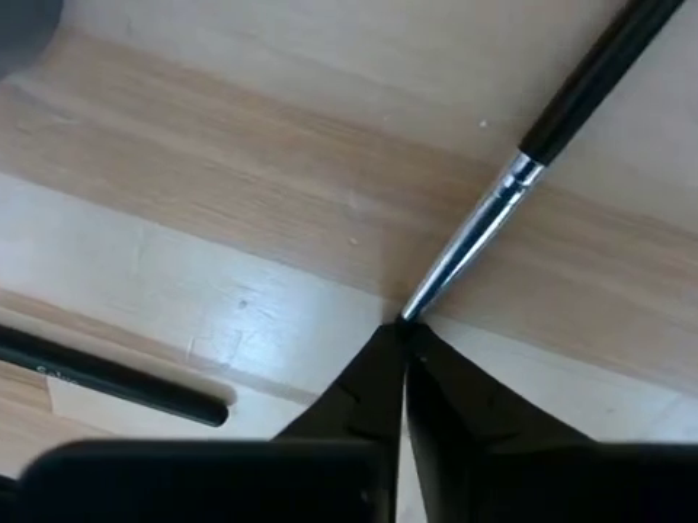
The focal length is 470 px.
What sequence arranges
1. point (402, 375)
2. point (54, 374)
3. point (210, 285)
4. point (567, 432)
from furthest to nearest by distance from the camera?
point (54, 374)
point (210, 285)
point (402, 375)
point (567, 432)

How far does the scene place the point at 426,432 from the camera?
0.267ft

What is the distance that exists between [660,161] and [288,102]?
62mm

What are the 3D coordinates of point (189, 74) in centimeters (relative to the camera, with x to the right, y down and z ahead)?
(-2.7, -3.2, 8.1)

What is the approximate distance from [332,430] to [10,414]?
143mm

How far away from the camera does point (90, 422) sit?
5.78 inches

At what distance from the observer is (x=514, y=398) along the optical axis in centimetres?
6.9

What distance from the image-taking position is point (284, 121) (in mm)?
83

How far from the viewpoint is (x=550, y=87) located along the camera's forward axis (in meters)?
0.07

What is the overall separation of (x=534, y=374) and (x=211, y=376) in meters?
0.08

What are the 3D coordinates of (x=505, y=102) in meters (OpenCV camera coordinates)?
(0.025, -0.025, 0.074)

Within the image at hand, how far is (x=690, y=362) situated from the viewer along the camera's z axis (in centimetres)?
9.5

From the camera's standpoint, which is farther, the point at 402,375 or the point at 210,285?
the point at 210,285

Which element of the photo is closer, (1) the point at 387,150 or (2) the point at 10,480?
(1) the point at 387,150

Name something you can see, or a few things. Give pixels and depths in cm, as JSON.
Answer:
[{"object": "thin black-handled paintbrush", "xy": [534, 146], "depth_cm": 7.5}]

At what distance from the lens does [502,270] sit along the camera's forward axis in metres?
0.09

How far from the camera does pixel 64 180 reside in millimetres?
98
